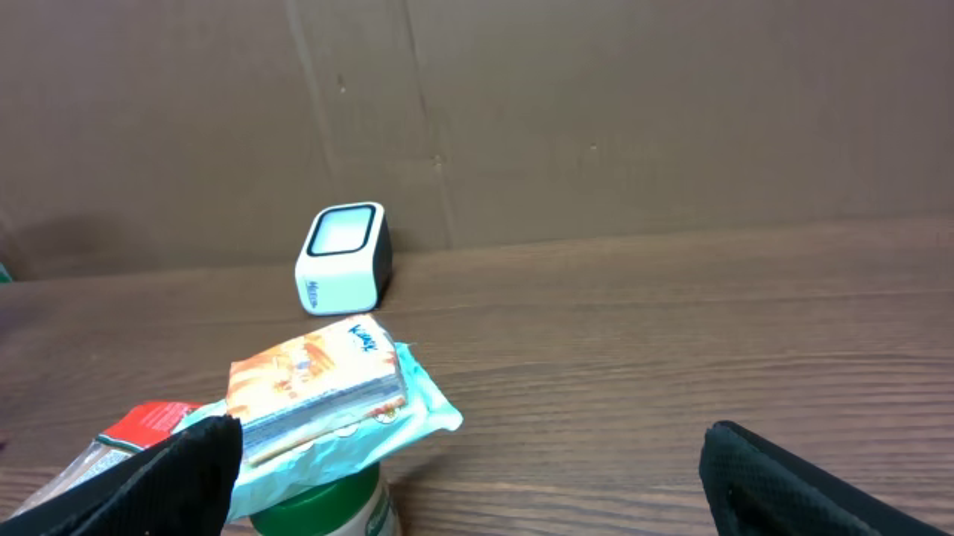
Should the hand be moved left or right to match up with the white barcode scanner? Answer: Left
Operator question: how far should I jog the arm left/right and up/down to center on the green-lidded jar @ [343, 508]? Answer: Left by 0.060 m, then down by 0.121 m
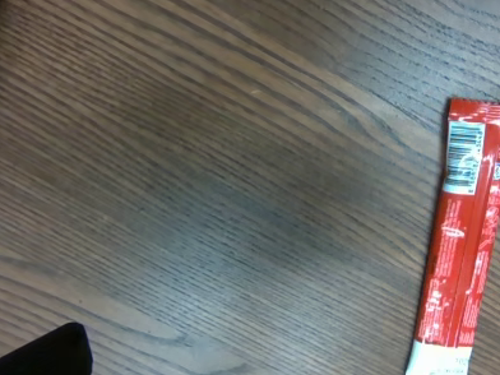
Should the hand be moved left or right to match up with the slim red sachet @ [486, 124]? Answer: Right
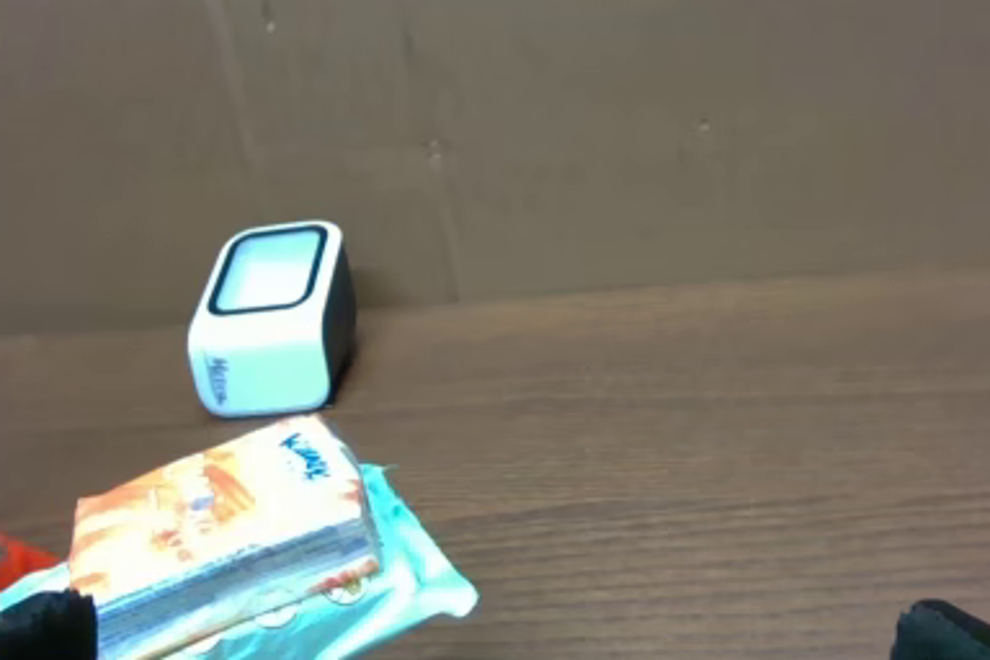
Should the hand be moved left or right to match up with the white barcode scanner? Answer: Left
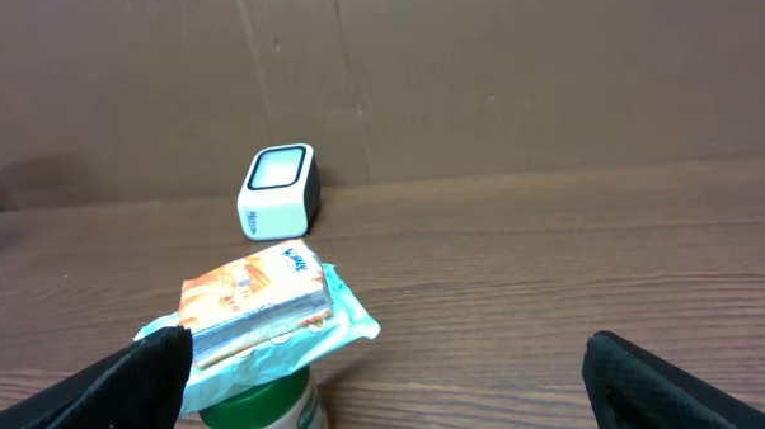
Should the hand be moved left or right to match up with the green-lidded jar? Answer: Left
